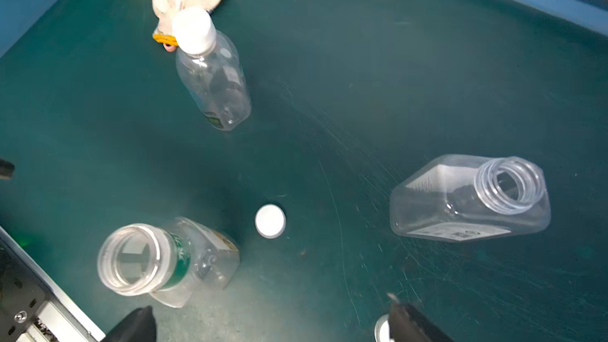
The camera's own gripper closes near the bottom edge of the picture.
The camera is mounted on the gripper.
> Compute the distance along the gripper's forward axis from the finger tips to the small cap @ (x=271, y=220).
23.5 centimetres
> From the jaws, how far left or right is the white cap @ (x=192, y=23)?
left 7.7 centimetres
> the depth at the white cap @ (x=192, y=23)?
26.9 centimetres
> In the wrist-mounted camera's picture, how far above or below the tool's aim does the white cap @ (x=192, y=23) appear?
up 8.5 centimetres
